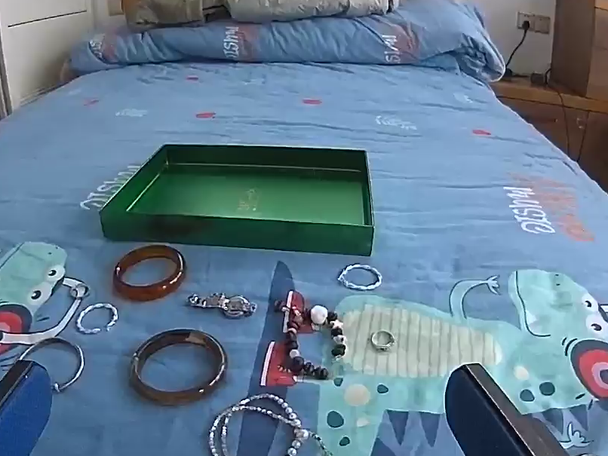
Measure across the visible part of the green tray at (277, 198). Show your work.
True size ≈ 31.3 cm
Opposite edges: (121, 187), (371, 203)
Size in the image = sqrt((371 - 121)^2 + (203 - 187)^2) = 251 px
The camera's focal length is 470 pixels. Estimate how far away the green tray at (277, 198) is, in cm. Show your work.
Distance = focal length * true size / size in the image = 470 * 31.3 / 251 = 58.6 cm
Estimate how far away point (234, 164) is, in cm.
67.7
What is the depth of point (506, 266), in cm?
43.2
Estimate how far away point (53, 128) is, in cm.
96.1
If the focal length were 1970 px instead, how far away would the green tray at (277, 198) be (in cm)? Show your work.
Distance = focal length * true size / size in the image = 1970 * 31.3 / 251 = 245.7 cm
